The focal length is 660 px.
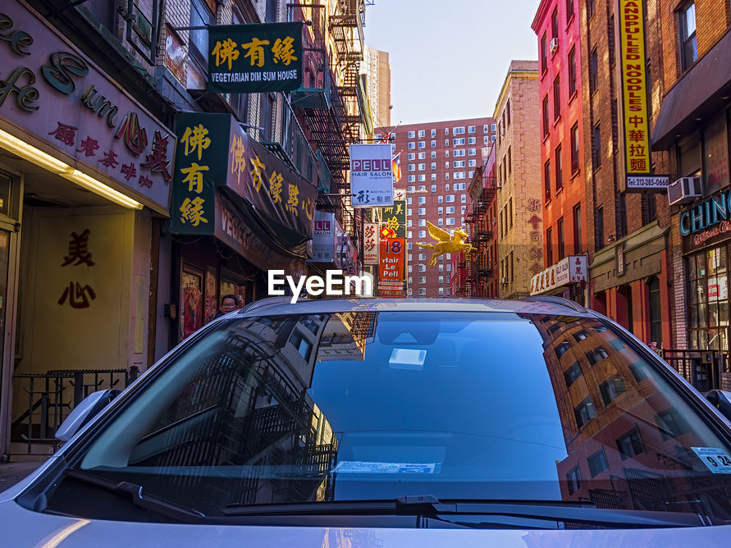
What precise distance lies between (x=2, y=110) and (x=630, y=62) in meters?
15.5

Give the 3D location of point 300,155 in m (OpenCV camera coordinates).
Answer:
(-2.11, -3.90, 22.07)

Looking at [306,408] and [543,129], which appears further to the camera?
[543,129]

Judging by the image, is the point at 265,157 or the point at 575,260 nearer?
the point at 265,157

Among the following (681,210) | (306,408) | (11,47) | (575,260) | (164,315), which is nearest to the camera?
(306,408)

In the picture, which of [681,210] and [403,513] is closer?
[403,513]

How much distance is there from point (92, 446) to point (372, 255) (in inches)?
1560

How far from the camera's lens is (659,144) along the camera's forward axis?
17.6 m

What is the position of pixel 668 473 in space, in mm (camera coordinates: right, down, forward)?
(833, 549, 1779)

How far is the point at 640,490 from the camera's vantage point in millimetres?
1698

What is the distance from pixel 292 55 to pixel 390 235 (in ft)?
116

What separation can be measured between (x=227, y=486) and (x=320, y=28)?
2582cm

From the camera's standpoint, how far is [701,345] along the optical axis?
52.9 feet

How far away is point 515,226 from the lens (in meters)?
41.9

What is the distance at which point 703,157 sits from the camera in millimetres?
16131

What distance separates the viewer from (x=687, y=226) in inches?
652

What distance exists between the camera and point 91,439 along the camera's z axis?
81.6 inches

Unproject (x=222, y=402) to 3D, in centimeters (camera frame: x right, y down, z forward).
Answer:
(-48, 43, 226)

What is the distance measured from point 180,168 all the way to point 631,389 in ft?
31.6

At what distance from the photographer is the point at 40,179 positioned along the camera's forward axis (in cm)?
841

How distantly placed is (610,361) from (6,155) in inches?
282

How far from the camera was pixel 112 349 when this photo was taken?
9604mm

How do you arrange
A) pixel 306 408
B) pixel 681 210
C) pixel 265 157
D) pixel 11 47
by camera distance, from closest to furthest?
pixel 306 408 → pixel 11 47 → pixel 265 157 → pixel 681 210
